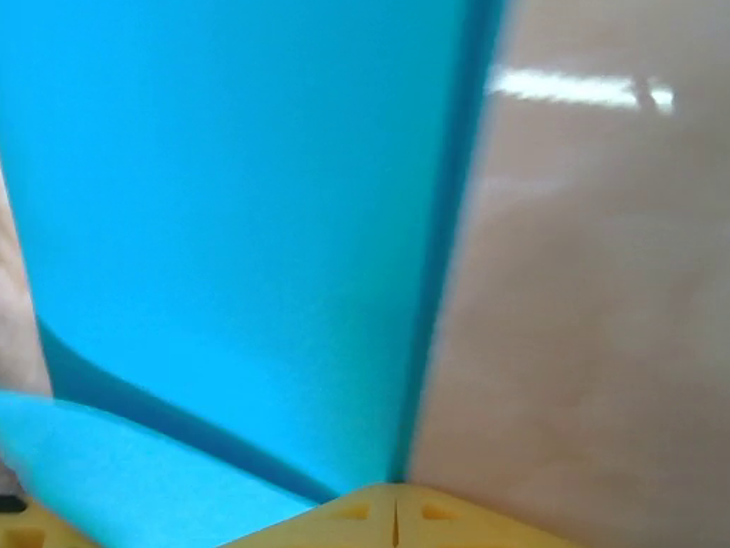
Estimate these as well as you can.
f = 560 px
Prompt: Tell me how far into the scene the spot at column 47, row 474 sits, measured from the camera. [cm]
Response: 15.9

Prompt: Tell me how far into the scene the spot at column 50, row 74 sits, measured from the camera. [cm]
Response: 10.0

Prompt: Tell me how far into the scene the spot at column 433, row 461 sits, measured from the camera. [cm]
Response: 8.3

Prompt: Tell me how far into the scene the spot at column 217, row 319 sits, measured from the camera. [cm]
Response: 10.0

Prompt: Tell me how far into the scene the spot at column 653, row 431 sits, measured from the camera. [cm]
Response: 6.3

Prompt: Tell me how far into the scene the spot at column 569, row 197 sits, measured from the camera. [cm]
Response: 5.9

